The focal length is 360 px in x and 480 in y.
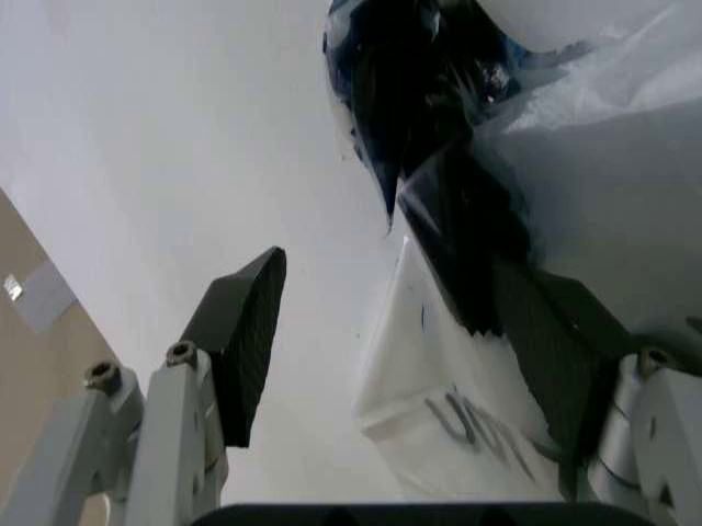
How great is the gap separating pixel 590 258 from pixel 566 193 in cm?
2.1

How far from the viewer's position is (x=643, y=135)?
0.108 metres

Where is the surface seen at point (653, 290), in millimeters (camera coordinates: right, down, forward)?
(106, 6, 121)

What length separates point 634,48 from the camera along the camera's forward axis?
0.345ft

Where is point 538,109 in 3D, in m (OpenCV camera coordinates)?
(0.067, -0.041, 0.123)

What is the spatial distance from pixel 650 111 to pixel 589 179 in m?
0.022

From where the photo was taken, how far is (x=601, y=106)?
112 millimetres

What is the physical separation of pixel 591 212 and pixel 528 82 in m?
0.041

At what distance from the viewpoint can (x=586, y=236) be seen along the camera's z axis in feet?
0.421

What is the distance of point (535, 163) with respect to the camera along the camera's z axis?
129mm

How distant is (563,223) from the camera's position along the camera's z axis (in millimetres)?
131

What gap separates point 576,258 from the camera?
5.23 inches

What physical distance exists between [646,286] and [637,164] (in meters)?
0.033

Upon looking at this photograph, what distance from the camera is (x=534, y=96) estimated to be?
12.3cm

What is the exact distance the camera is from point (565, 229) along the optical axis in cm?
13.2

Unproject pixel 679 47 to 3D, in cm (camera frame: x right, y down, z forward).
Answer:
(9.4, -4.6, 9.8)
